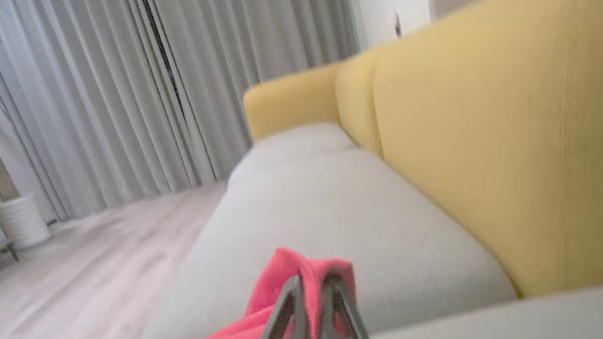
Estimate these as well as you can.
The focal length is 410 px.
Operator: please estimate depth for point (13, 40)
Measure in metres. Just the number.
Robot: 3.50
Operator: Distance between point (442, 228) and point (79, 213) please
Measure in metres. Just the number.
Robot: 3.78
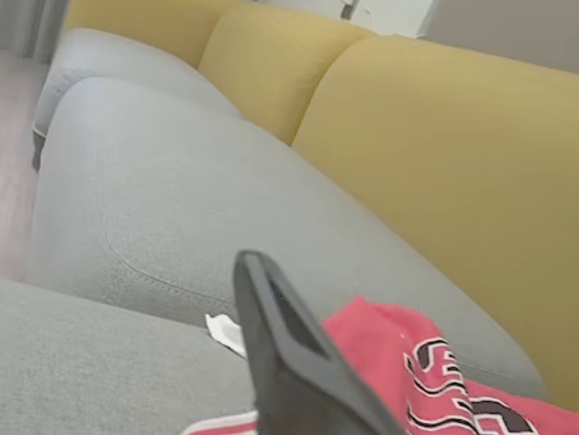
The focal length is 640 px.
Operator: please estimate depth for point (414, 145)
Measure in metres. Just the number.
Robot: 1.29
Operator: Distance between point (278, 422) and point (414, 145) please
Measure in metres. Just the number.
Robot: 1.23
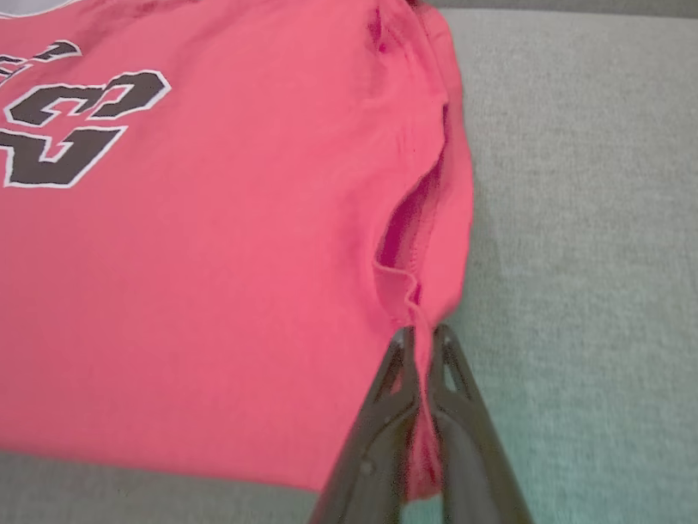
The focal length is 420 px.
Operator: please estimate depth for point (360, 97)
Measure in metres. Just the number.
Robot: 0.19
Operator: Distance between point (134, 332) and point (275, 195) please
Measure in metres. Just the number.
Robot: 0.07
